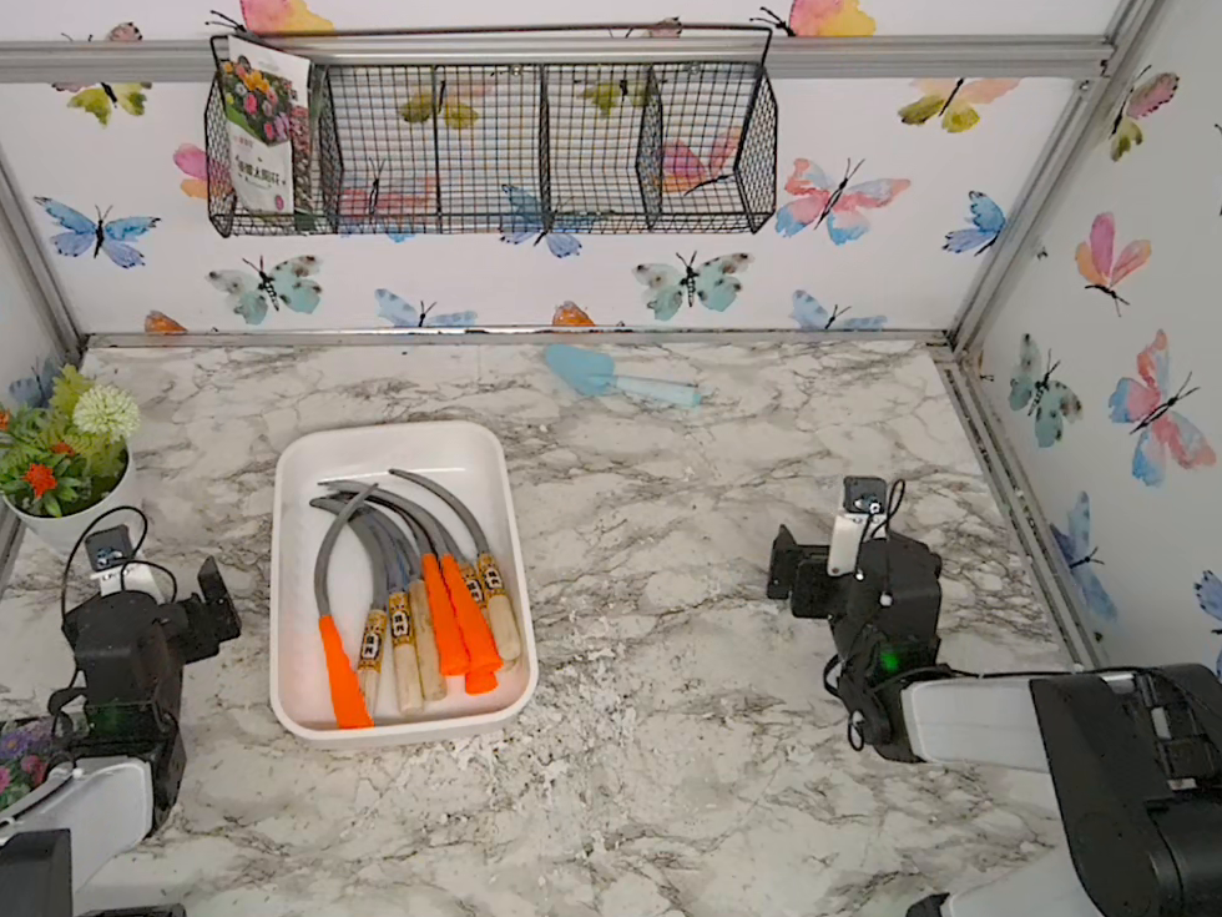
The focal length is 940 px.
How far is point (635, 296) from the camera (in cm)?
123.9
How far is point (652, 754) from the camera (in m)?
0.89
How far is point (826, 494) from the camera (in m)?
1.08
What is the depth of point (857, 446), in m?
1.13
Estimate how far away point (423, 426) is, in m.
1.16
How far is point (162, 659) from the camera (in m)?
0.72
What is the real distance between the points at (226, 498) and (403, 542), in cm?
21.9
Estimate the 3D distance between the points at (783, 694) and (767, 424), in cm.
34.5
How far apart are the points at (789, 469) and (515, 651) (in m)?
0.42
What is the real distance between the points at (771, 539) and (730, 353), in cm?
29.2
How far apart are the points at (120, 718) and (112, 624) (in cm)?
6.9
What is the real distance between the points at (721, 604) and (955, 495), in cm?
32.4
